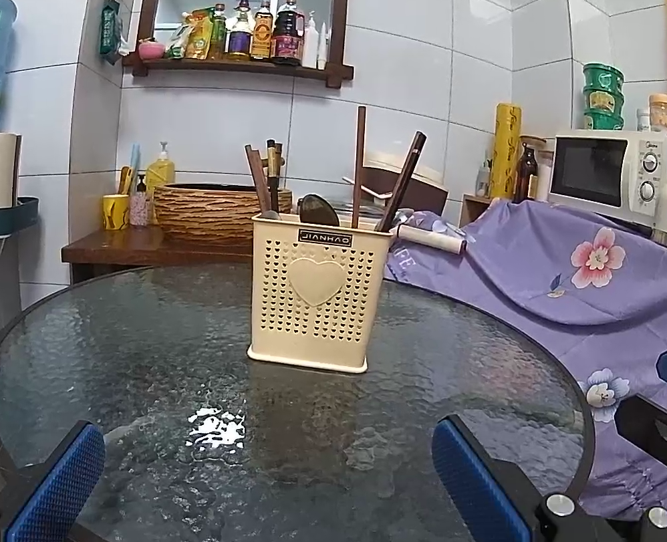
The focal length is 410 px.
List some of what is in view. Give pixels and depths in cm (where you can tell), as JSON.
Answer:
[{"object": "shelf bottles", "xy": [265, 33], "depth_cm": 116.2}, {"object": "chopsticks", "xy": [359, 162]}, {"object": "cream utensil caddy", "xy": [315, 292], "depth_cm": 41.6}]

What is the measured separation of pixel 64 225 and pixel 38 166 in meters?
0.179

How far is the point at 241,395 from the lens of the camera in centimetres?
36.2

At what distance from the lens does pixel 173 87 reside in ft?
3.989

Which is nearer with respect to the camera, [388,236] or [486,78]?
[388,236]

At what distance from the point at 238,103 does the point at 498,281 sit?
38.72 inches

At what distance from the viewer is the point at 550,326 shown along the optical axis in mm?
837

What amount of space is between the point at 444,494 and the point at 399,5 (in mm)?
1572

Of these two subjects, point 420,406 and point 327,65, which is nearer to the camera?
point 420,406

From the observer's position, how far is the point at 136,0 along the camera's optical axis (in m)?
1.081

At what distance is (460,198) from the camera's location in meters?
1.542

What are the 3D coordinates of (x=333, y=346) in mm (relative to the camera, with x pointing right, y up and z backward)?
(1, -80, -434)

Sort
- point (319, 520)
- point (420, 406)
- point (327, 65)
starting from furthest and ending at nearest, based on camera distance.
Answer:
1. point (327, 65)
2. point (420, 406)
3. point (319, 520)

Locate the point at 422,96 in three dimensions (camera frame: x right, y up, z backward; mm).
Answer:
(348, 648, -1412)

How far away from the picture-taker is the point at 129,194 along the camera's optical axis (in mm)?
1152

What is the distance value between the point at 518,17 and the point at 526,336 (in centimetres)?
145.0

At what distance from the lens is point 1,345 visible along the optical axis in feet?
1.166

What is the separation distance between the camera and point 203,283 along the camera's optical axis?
27.27 inches
